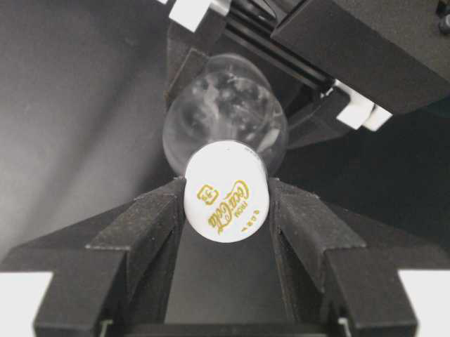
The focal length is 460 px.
(1) Is the width of the white bottle cap above 0.05 metres? (yes/no)
Solution: no
(2) What's the camera's distance to the white bottle cap? Use meters. Digits only.
Solution: 0.150
